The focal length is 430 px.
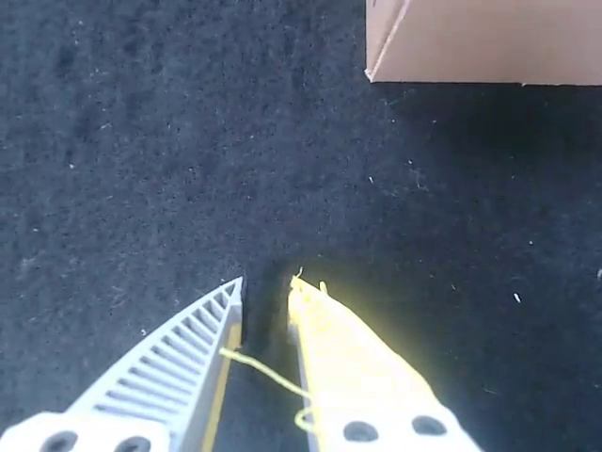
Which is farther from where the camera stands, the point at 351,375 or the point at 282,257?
the point at 282,257

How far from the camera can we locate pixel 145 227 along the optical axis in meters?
0.135

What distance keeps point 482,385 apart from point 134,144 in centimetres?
13.1

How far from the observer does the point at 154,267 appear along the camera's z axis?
134mm

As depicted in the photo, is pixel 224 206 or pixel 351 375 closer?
pixel 351 375

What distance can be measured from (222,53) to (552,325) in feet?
0.441

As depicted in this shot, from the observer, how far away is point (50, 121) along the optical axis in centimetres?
13.7

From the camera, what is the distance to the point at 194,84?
138 millimetres

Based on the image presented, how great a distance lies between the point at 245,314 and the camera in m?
0.130

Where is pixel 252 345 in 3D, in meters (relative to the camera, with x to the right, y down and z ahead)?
(-0.011, 0.039, 0.132)

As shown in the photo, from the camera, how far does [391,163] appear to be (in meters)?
0.136

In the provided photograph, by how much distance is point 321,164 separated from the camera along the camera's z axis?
13.6cm

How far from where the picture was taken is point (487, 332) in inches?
5.20

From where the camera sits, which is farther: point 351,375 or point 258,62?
point 258,62

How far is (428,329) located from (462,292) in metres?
0.016

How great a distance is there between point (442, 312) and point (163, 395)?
0.287 ft

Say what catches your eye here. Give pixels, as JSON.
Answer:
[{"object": "thin yellow thread", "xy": [263, 368]}]

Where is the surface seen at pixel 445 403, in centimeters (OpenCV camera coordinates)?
(4.7, 5.6, 13.0)
